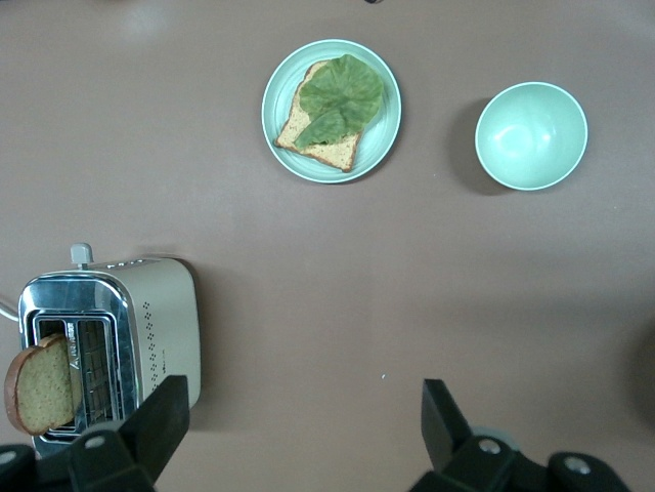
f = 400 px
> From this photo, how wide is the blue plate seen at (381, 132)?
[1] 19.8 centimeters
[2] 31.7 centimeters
1
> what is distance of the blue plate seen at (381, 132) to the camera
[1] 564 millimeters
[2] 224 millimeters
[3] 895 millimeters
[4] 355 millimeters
1
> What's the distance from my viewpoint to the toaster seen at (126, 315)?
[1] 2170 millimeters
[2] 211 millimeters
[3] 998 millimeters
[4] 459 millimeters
4
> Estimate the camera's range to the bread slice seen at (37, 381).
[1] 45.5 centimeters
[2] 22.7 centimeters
1
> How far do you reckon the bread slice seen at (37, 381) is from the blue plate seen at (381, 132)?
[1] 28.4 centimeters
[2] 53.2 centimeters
2
